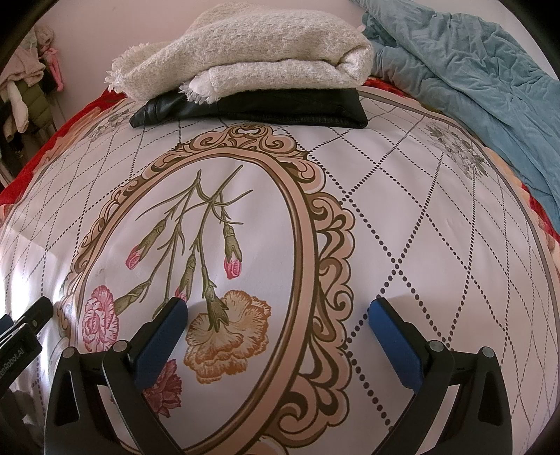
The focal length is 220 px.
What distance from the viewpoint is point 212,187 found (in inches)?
6.39

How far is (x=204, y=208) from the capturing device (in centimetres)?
14.9

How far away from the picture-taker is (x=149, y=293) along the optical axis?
0.11 m

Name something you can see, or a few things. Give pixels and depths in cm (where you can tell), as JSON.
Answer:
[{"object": "printed flower medallion", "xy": [217, 280], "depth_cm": 11.7}, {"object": "folded cream knit garment", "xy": [252, 60]}, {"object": "folded black leather garment", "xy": [280, 109]}, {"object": "crumpled teal garment", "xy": [483, 91]}]

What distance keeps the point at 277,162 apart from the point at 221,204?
6.3 cm

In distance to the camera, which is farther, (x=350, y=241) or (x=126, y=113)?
(x=126, y=113)

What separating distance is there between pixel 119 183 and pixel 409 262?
263 mm

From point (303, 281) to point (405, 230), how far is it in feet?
0.28

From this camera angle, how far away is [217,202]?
0.501 ft

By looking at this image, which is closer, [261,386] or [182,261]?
[261,386]

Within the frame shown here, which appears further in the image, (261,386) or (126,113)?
(126,113)

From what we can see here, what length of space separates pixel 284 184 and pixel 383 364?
0.14 m

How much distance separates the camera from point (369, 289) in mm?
114

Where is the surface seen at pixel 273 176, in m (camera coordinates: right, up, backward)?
(-0.008, 0.046, -0.167)

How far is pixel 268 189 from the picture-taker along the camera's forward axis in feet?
0.53

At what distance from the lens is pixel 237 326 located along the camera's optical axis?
0.10m

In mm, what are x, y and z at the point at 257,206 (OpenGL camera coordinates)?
(-19, 21, -151)

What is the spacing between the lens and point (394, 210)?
0.15 m
